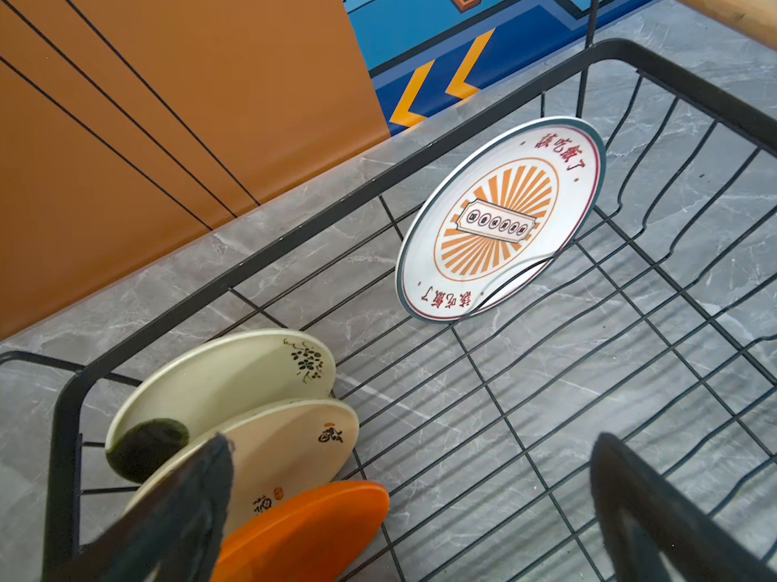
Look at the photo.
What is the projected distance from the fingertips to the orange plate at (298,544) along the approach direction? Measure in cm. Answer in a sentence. Counting only the direction the gripper points, the orange plate at (298,544) is ahead of the jaw tips by 6.2 cm.
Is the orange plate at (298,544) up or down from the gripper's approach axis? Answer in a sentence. In gripper coordinates, pointing straight at the orange plate at (298,544) requires the gripper to move down.
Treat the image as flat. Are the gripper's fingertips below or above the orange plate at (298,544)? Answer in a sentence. In the image, the gripper's fingertips are above the orange plate at (298,544).
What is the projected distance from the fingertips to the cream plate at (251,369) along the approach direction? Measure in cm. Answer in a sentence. Counting only the direction the gripper points, the cream plate at (251,369) is ahead of the jaw tips by 14.8 cm.
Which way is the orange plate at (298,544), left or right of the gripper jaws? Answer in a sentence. From the hand's current position, the orange plate at (298,544) is to the left.
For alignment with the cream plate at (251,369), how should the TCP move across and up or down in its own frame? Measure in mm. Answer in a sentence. Aligning the claw with the cream plate at (251,369) in the gripper's frame takes 117 mm to the left and 113 mm down.
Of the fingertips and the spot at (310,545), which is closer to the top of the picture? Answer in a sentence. The fingertips are closer to the top edge than the spot at (310,545).
